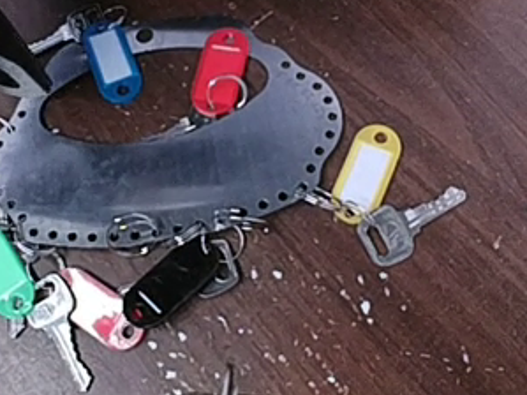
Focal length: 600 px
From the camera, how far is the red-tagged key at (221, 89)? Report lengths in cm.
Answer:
about 28.4 cm
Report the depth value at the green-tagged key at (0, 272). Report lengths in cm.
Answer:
about 25.7 cm
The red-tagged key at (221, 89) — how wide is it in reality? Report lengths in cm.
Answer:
about 2.2 cm
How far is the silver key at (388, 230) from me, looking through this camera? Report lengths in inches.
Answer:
about 9.8 in
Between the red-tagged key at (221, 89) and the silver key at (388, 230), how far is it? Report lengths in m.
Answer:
about 0.101 m
